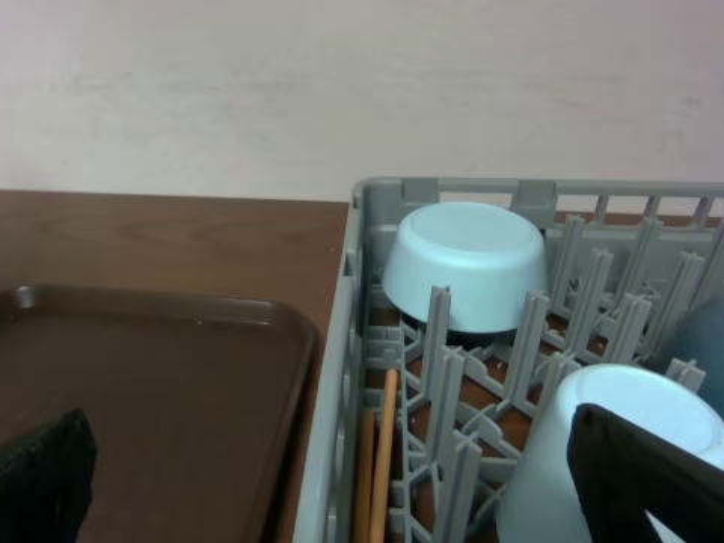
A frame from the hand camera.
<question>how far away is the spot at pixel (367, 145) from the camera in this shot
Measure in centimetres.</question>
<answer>58.7 cm</answer>
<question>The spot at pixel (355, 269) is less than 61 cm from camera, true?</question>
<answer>yes</answer>
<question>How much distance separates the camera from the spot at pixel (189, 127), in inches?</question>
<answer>23.4 in</answer>
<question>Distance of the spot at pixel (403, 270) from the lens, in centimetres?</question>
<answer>33.9 cm</answer>
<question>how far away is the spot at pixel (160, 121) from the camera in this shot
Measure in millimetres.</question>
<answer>594 mm</answer>
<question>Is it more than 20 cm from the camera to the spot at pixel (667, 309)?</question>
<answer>yes</answer>
